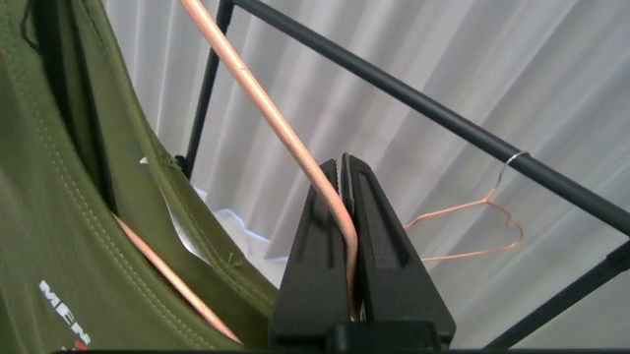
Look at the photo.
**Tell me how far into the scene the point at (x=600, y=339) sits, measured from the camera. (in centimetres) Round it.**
The camera is 105 cm from the point at (x=600, y=339).

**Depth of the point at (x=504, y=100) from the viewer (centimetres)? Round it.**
Its depth is about 96 cm.

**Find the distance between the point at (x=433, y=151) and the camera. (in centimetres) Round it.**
About 109 cm from the camera.

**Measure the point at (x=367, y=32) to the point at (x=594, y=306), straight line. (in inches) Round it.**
Roughly 46 in.

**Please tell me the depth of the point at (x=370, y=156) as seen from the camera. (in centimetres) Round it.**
113 cm, roughly.

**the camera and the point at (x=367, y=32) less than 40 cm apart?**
No

